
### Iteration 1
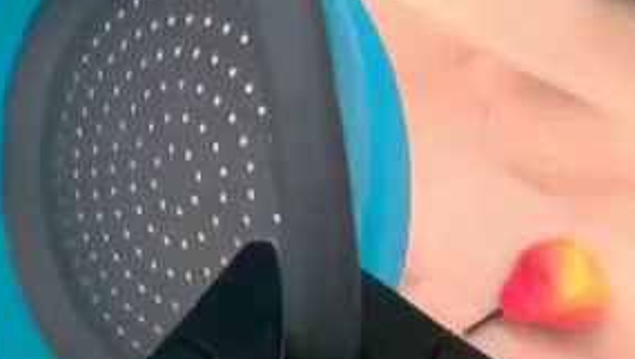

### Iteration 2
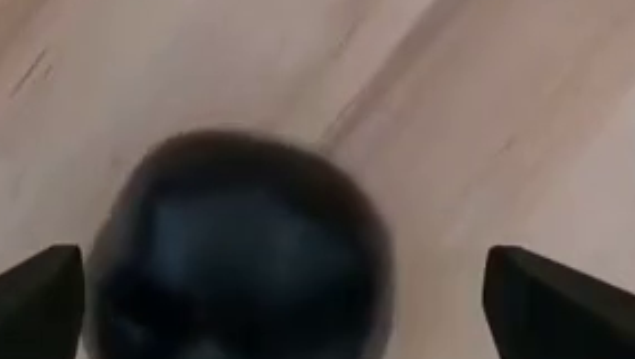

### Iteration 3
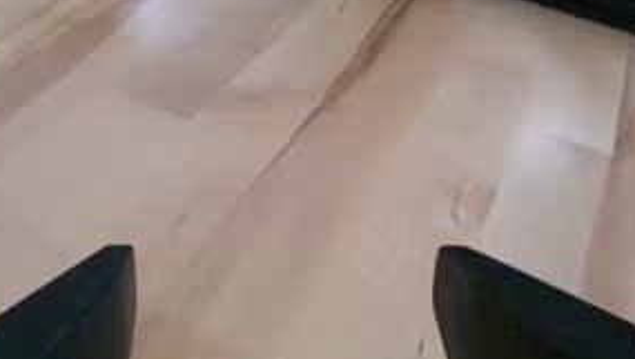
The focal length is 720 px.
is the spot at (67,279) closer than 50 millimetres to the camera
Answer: No.
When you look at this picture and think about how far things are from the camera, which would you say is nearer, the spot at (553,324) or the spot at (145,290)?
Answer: The closer one is the spot at (553,324).
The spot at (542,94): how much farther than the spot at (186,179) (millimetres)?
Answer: Approximately 114 millimetres.
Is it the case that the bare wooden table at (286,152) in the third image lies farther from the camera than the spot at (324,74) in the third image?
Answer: No.
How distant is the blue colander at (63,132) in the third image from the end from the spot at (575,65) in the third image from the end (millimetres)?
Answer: Just about 240 millimetres.
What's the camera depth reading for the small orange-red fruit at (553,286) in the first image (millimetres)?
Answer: Estimated at 277 millimetres.
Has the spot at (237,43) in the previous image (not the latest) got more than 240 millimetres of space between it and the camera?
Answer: No.
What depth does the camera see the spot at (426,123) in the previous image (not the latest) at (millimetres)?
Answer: Looks like 162 millimetres.
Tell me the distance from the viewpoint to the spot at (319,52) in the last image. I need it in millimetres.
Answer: Approximately 407 millimetres.
